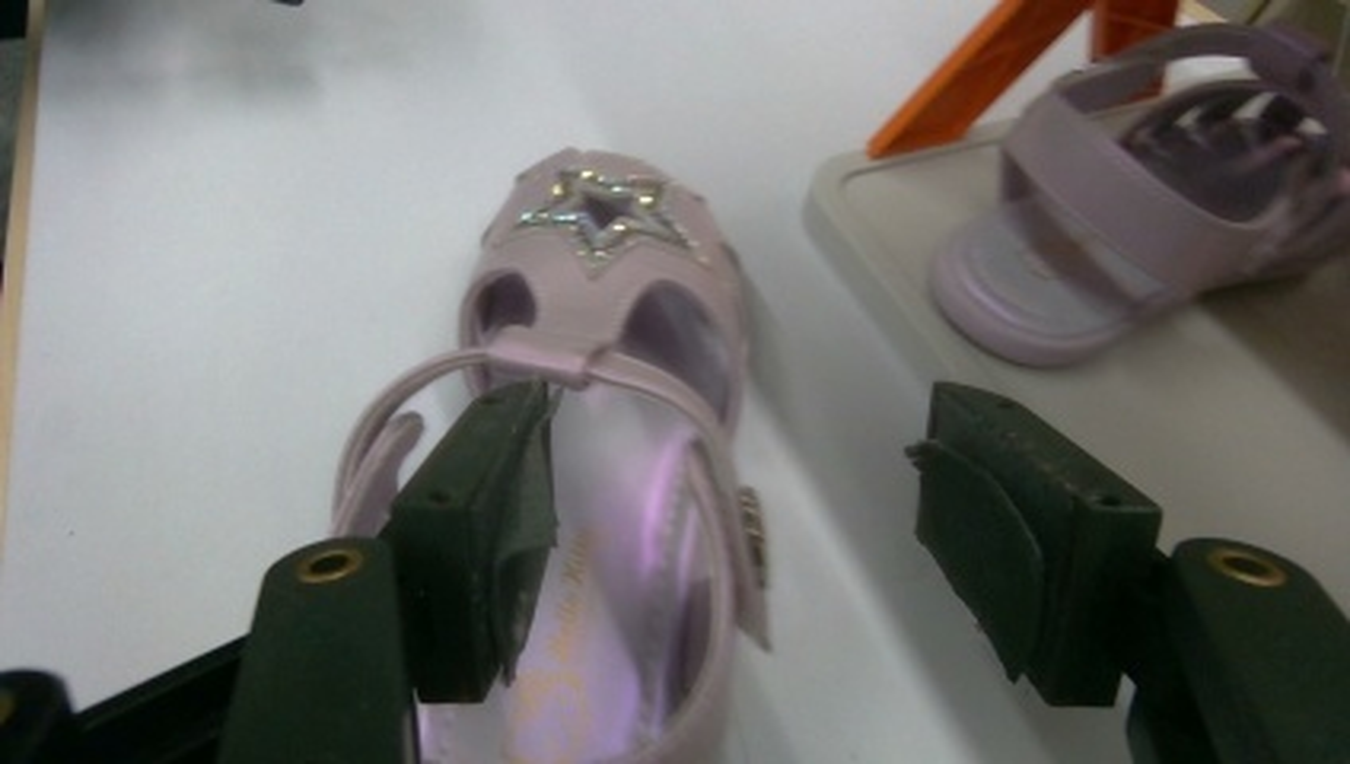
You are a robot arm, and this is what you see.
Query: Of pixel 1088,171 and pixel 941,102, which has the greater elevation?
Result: It's pixel 1088,171.
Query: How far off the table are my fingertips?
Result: I'd estimate 2.5 in.
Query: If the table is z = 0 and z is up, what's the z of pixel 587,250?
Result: Its height is 1.5 in.
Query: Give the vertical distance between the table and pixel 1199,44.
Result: Its height is 2.8 in.
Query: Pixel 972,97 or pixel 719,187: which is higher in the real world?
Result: Pixel 972,97 is higher.
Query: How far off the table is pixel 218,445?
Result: Its height is 0.0 in.
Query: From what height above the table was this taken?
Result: The camera is at 6.3 in.
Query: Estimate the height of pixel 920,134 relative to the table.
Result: It's 0.7 in up.
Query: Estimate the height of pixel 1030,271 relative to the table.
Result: Its height is 0.9 in.
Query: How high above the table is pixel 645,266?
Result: Its height is 1.6 in.
